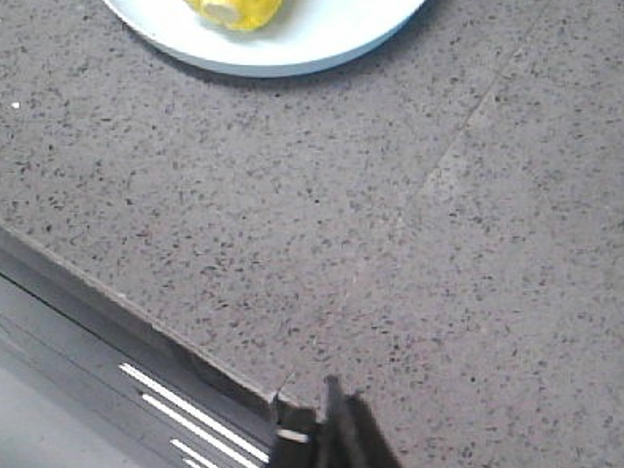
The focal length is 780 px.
### Guess how far the spot at pixel (86, 184) is from the lens.
(A) 208 millimetres (B) 342 millimetres (C) 77 millimetres (D) 126 millimetres
B

### Pick the farther one: the spot at pixel (316, 332) or the spot at pixel (146, 26).
(A) the spot at pixel (146, 26) (B) the spot at pixel (316, 332)
A

### Which of the spot at pixel (110, 452) and the spot at pixel (367, 327) is at the front, depth-wise?
(A) the spot at pixel (110, 452) (B) the spot at pixel (367, 327)
B

### Who's farther from the camera here, the spot at pixel (512, 237) or the spot at pixel (459, 43)?
(A) the spot at pixel (459, 43) (B) the spot at pixel (512, 237)
A

